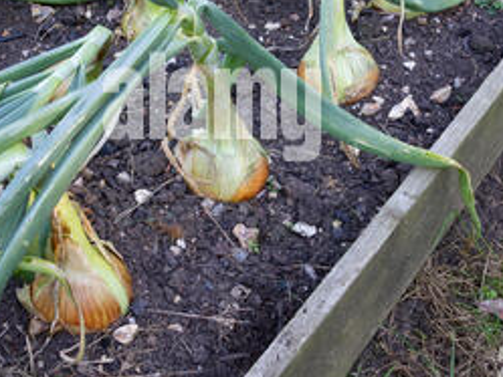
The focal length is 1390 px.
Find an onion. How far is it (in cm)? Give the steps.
Location: (81, 277)
Edges: (67, 194), (83, 331)
Apparent size = sqrt((83 - 67)^2 + (331 - 194)^2) = 138 px
Real size: about 10.7 cm
Depth = focal length * real size / apparent size = 1390 * 10.7 / 138 = 107.8 cm
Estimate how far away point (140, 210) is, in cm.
119.0
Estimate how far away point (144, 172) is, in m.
1.216
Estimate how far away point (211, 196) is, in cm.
119.0
